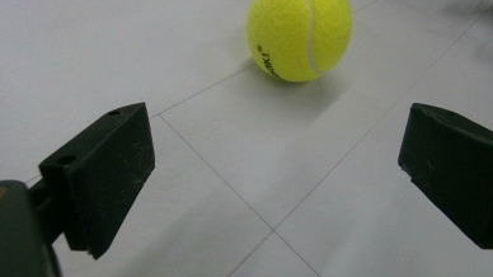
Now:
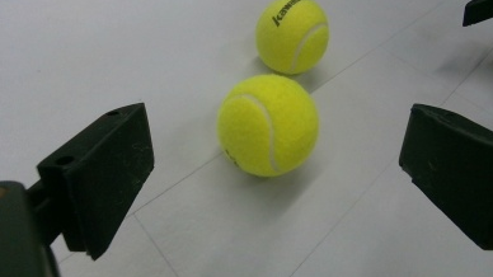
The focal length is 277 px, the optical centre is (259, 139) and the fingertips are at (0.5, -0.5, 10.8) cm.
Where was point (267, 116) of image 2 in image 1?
out of view
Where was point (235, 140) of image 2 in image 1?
[272, 28]
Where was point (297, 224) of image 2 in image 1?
[331, 128]
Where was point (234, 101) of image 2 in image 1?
out of view
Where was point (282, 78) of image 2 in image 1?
out of view
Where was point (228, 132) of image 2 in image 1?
[263, 22]
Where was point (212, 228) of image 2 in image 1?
[244, 128]
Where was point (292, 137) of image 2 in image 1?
[332, 22]
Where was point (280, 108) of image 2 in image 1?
out of view
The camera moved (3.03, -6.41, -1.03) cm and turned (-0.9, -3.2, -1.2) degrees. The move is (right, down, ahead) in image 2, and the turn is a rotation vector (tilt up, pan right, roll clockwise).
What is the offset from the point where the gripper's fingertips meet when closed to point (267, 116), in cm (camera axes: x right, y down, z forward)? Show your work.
Same point in image 1: out of view, so can't triangulate
Depth ≈ 15.3 cm
Right of the camera = (x − centre x) × depth ÷ focal length = (267 − 259) × 15.3 ÷ 277 = 0.4 cm
Down from the camera = (y − centre y) × depth ÷ focal length = (116 − 139) × 15.3 ÷ 277 = -1.3 cm
Offset = (right, down, depth) − fingertips = (0.4, -1.3, 15.3) − (0.5, -0.5, 10.8) = (-0.1, -0.8, 4.5) cm
Between the fingers? no
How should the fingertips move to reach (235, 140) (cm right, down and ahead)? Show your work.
Same point in image 1: (272, 28)
Lens distortion: small
Without the rotation = (272, 28) rotated by (0.9, 3.2, 1.2) degrees = (290, 23)
Disparity in y = 23 − 140 = -117 px
Pixels from centre = 23 − 139 = -116 px
Depth = (focal length × move down − pixels from centre × move ahead) ÷ disparity = (277 × (-6.41) − (-116) × (-1.03)) ÷ (-117) = (-1775.57 − 119.48) ÷ (-117) = -1895.05 ÷ (-117) = 16.2 cm
Right of the camera = (x − centre x) × depth ÷ focal length = (235 − 259) × 16.2 ÷ 277 = -1.4 cm
Down from the camera = (y − centre y) × depth ÷ focal length = (140 − 139) × 16.2 ÷ 277 = 0.1 cm
Offset = (right, down, depth) − fingertips = (-1.4, 0.1, 16.2) − (0.5, -0.5, 10.8) = (-1.9, 0.6, 5.4) cm
Between the fingers? no
